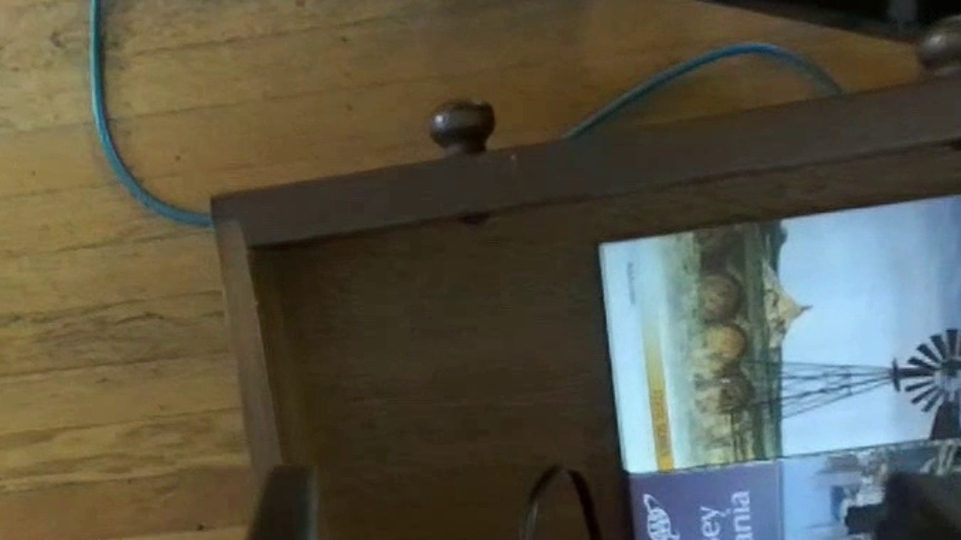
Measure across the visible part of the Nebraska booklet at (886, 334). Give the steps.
True span: about 9.5 cm
Edges: (871, 207), (900, 442)
Span in pixels = sqrt((900 - 871)^2 + (442 - 207)^2) = 237 px
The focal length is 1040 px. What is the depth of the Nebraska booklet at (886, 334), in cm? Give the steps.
Depth = focal length * true span / span in pixels = 1040 * 9.5 / 237 = 41.7 cm
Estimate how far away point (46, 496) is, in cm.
94.3
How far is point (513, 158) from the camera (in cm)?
35.9
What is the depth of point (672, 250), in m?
0.418
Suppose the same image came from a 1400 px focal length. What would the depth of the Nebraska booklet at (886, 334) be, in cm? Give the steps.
Depth = focal length * true span / span in pixels = 1400 * 9.5 / 237 = 56.1 cm
